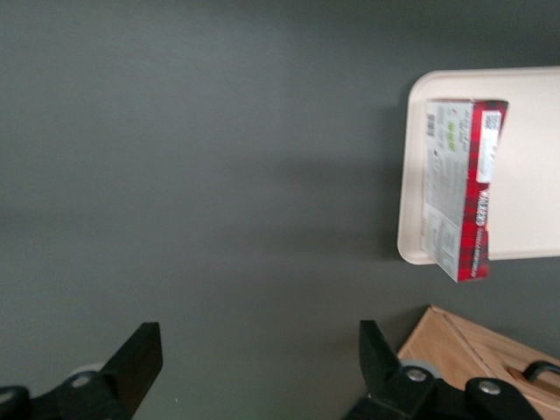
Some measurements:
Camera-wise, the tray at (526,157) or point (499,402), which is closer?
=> point (499,402)
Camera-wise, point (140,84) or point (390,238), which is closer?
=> point (140,84)
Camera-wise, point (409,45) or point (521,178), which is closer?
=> point (409,45)
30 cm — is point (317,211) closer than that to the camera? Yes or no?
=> No.
